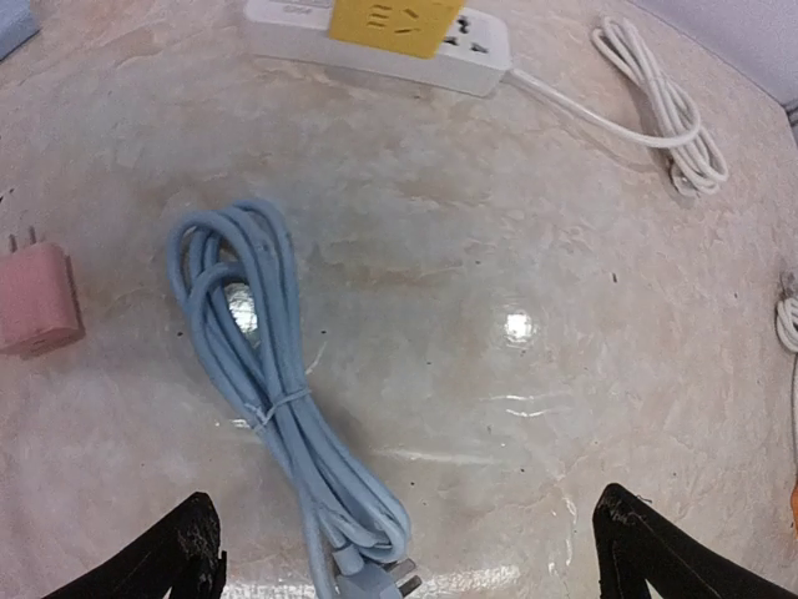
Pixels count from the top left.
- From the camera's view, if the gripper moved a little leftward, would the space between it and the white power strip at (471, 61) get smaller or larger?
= larger
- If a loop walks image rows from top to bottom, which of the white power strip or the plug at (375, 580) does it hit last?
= the plug
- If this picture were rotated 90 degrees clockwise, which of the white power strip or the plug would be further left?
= the plug
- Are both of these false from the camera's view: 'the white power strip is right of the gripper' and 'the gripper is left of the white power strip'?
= no
